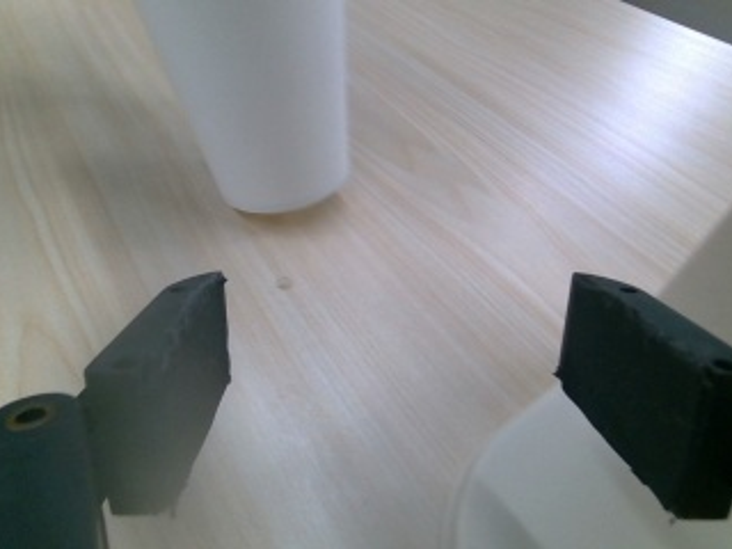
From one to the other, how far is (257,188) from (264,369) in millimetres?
77

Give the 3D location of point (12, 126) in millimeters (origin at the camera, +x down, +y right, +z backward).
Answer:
(-70, -167, -229)

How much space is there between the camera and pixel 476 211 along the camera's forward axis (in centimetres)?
22.4

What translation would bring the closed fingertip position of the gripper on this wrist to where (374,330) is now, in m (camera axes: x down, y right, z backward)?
(0.013, -0.003, -0.060)

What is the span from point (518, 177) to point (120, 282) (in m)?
0.18

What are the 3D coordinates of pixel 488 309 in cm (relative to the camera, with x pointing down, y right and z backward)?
(1.3, 4.5, -18.5)

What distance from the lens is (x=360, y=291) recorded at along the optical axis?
18.4cm

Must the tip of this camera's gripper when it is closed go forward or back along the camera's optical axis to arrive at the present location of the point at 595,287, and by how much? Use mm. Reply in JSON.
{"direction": "back", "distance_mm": 24}

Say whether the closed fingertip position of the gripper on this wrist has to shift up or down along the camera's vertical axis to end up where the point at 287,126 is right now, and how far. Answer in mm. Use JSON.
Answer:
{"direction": "up", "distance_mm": 61}

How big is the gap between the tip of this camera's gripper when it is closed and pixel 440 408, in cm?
5.7

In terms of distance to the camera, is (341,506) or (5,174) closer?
(341,506)

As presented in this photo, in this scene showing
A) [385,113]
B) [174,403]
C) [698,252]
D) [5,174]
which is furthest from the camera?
[385,113]

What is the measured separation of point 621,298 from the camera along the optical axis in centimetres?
8.3

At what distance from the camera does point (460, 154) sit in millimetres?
255

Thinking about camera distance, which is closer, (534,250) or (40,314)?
(40,314)

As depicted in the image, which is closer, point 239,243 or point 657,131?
point 239,243

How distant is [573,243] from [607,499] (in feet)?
0.37

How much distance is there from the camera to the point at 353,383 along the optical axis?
157mm

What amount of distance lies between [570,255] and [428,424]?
0.10m

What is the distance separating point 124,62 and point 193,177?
127mm

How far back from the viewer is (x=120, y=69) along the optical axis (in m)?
0.28

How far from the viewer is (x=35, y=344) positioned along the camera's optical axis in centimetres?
15.1

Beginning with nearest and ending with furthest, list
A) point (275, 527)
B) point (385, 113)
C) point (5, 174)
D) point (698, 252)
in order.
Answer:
1. point (275, 527)
2. point (698, 252)
3. point (5, 174)
4. point (385, 113)

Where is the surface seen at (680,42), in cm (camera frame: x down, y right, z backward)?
(-18.8, 25.4, -40.6)

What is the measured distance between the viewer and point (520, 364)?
0.555 ft

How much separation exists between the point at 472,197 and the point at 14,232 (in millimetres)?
188

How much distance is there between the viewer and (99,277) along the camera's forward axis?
0.17 meters
